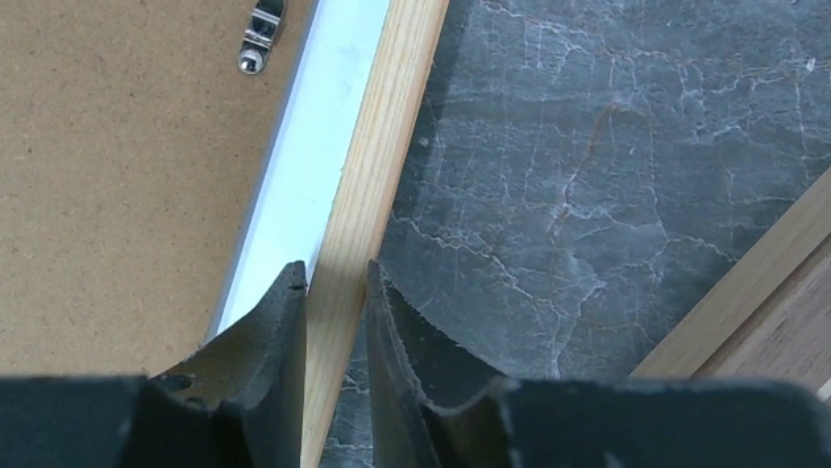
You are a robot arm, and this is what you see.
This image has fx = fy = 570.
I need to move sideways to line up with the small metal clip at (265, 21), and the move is two centimetres to the left.
